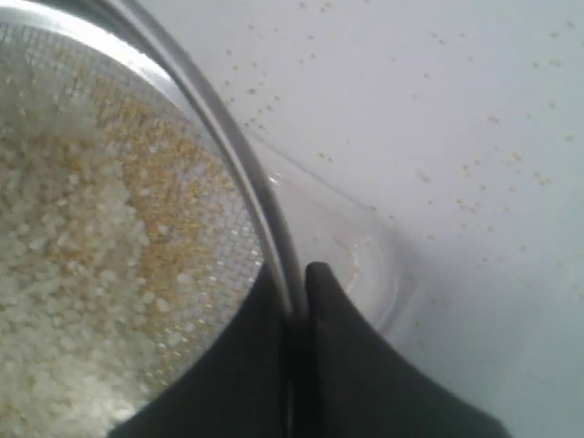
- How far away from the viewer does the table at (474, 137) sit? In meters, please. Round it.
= 0.19
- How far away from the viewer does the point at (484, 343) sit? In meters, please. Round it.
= 0.19
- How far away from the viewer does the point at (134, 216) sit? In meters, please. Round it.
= 0.14
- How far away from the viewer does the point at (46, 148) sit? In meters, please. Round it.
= 0.14
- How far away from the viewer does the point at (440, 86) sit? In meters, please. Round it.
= 0.19
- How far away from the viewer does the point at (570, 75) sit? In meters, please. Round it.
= 0.18
